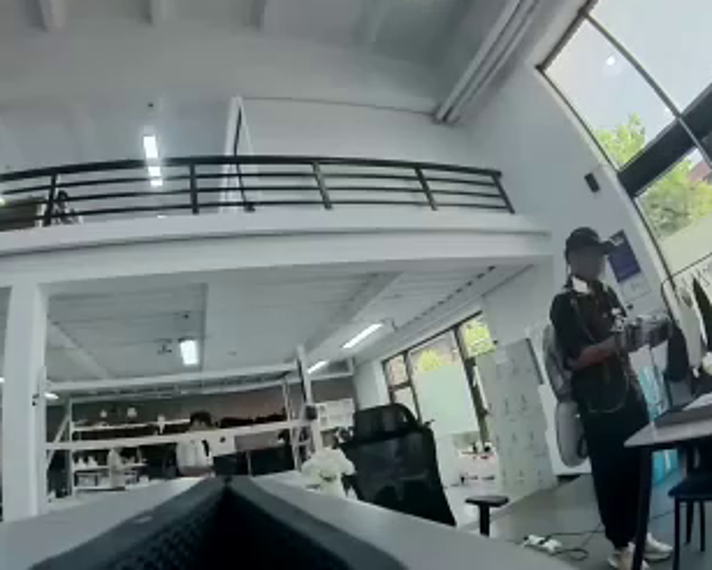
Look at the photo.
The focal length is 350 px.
What's the camera's distance to the spot at (335, 214) in metres?
3.00

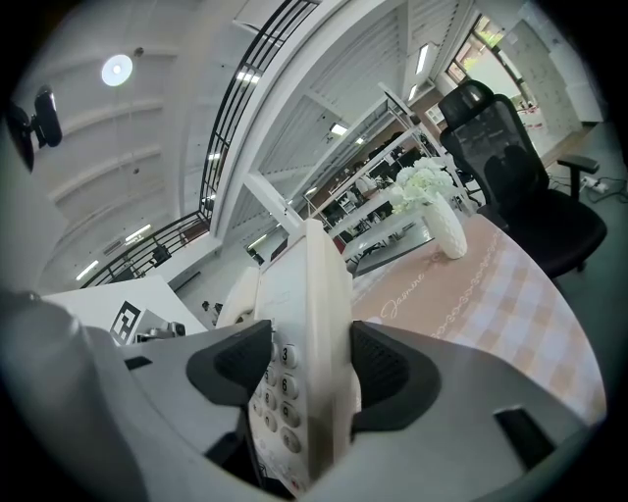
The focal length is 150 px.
What's the camera's distance to the spot at (210, 159) in metres?
2.59

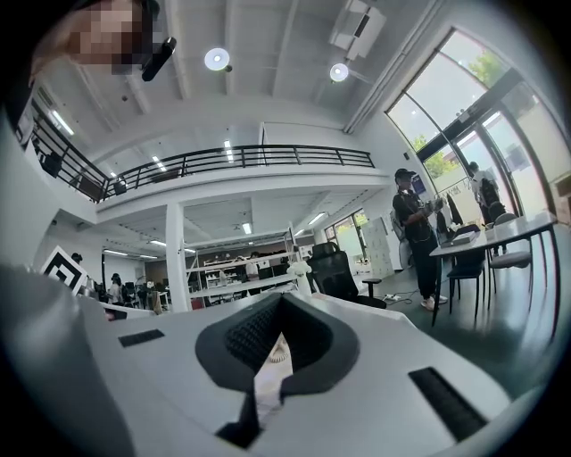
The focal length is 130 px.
What's the camera's distance to the spot at (199, 117) in metres?
2.76

